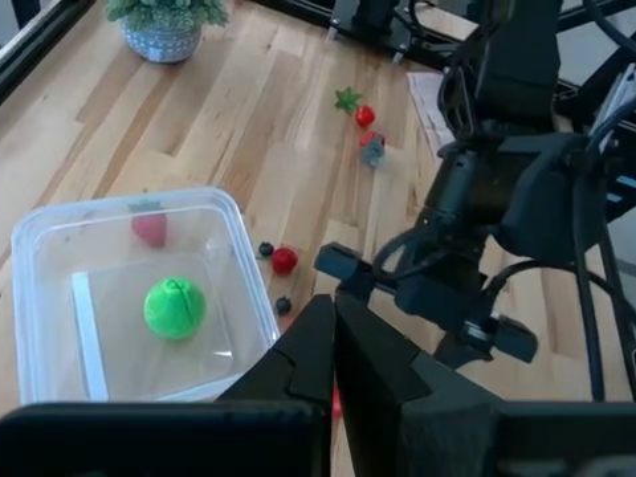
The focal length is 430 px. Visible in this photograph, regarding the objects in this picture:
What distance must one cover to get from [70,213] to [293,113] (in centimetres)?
29.9

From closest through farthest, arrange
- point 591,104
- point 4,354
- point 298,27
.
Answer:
point 4,354 → point 298,27 → point 591,104

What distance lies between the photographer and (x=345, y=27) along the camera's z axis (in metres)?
0.660

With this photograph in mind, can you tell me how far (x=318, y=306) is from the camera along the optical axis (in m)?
0.096

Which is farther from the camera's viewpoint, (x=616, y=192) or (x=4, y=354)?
(x=616, y=192)

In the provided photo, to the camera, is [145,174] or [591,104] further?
[591,104]

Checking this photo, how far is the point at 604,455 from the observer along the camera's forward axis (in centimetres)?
3.7

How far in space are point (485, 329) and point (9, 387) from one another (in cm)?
36.1

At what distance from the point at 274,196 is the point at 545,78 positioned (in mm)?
278

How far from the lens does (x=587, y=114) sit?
0.752 m

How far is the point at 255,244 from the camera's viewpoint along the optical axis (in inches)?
17.31

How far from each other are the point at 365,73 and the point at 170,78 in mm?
286

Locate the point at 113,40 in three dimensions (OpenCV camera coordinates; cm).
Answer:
(-25.8, -24.9, 52.8)

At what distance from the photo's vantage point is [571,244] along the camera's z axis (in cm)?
27.5

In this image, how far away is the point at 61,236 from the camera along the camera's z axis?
374mm

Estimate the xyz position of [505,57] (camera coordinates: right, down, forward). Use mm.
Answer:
(131, -126, 304)

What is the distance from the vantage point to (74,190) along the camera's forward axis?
409mm

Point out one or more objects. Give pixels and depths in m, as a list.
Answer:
- tupperware (52,239): 0.371 m
- green ball (176,308): 0.348 m
